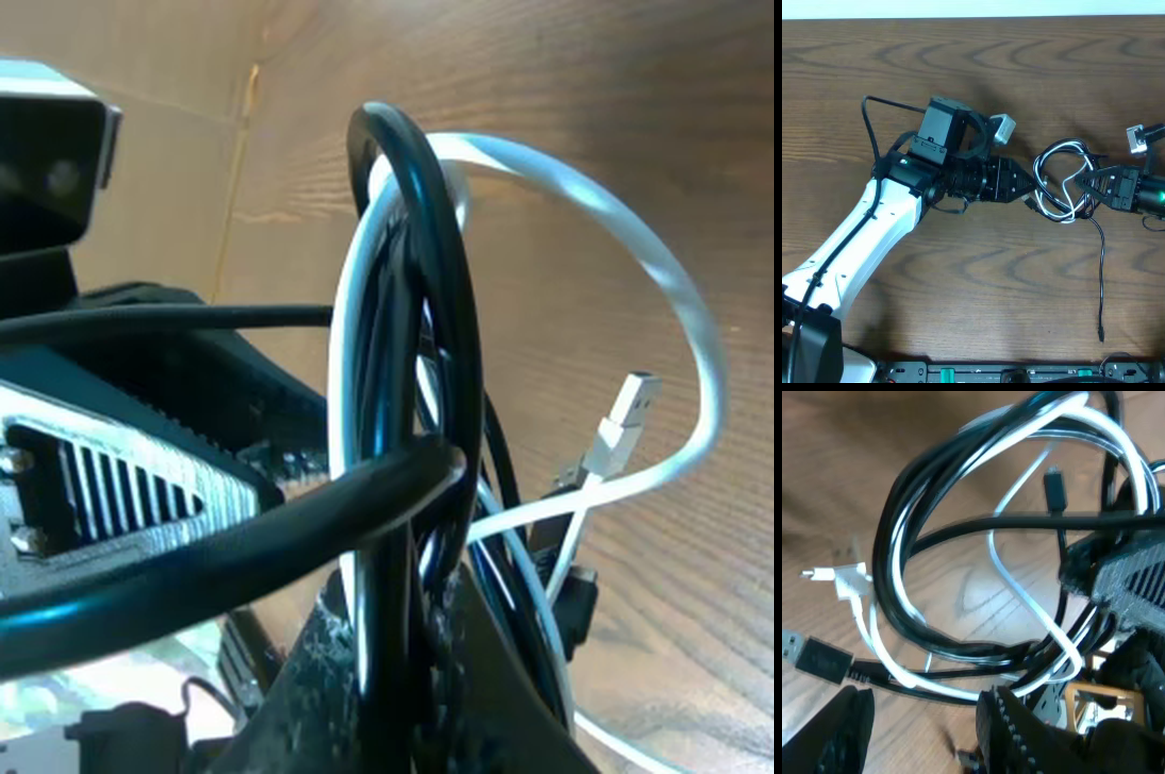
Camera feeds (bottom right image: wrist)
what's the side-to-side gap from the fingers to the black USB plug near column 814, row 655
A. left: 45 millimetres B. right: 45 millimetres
A.
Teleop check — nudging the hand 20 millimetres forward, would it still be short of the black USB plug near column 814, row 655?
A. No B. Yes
B.
